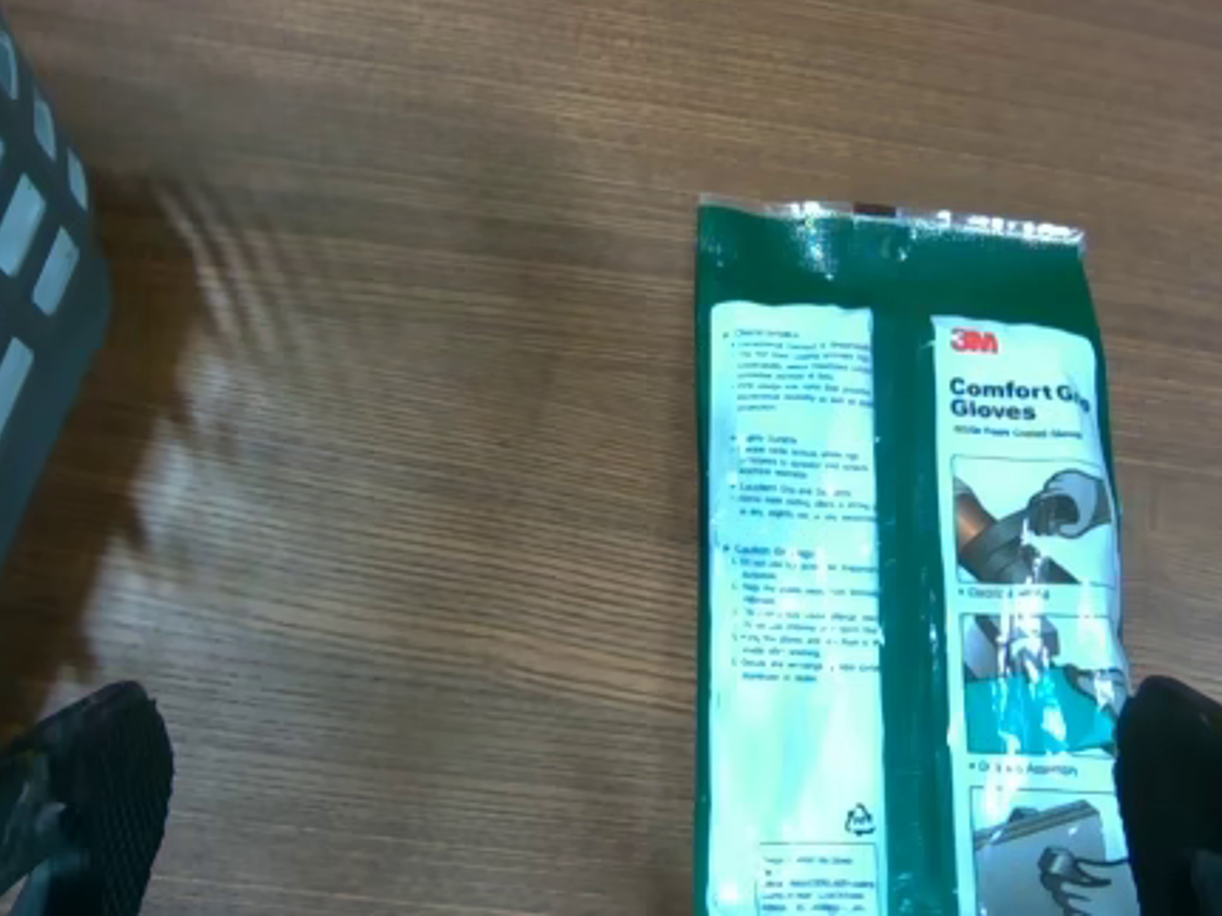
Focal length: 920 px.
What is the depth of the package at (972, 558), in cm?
27.6
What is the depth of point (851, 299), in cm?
30.0
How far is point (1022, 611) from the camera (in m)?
0.27
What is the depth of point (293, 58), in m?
0.32
